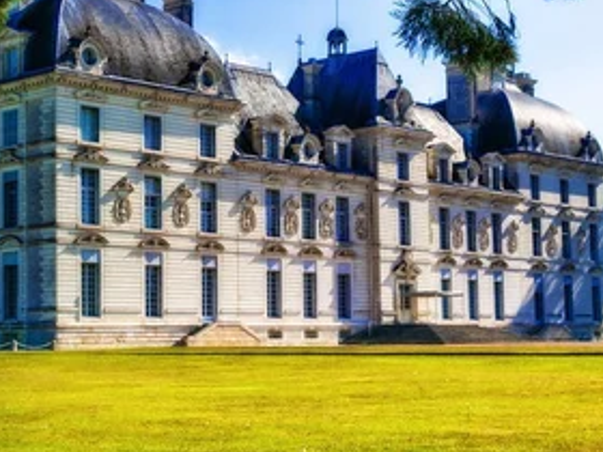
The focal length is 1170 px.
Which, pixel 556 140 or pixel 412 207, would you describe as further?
pixel 556 140

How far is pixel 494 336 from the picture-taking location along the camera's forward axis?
48514mm

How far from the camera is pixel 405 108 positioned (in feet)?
163

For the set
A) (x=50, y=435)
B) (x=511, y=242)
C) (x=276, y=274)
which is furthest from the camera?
(x=511, y=242)

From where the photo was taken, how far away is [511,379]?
1616cm

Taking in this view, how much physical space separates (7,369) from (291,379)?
6.58 metres

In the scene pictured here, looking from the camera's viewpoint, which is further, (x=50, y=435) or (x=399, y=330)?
(x=399, y=330)

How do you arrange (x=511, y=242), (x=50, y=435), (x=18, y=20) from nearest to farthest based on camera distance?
1. (x=50, y=435)
2. (x=18, y=20)
3. (x=511, y=242)

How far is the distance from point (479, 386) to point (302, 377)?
131 inches

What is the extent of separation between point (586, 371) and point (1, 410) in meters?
9.86

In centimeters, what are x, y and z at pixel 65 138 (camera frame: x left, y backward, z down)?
(734, -3597, -272)

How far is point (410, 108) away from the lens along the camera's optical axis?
50.2 m

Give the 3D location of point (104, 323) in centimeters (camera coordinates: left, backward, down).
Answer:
(619, -3644, 309)

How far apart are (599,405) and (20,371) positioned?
37.0 ft

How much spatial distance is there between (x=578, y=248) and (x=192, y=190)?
2661 cm

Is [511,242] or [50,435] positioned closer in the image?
[50,435]

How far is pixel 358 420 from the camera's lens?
10.3 meters

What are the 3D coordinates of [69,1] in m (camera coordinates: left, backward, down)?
(7.39, -36.86, -7.21)

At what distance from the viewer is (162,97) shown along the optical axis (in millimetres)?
38871

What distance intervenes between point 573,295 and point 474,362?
3905 centimetres

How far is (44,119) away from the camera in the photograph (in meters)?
36.0

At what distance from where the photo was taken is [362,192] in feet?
159

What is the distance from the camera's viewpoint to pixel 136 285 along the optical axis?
37891mm
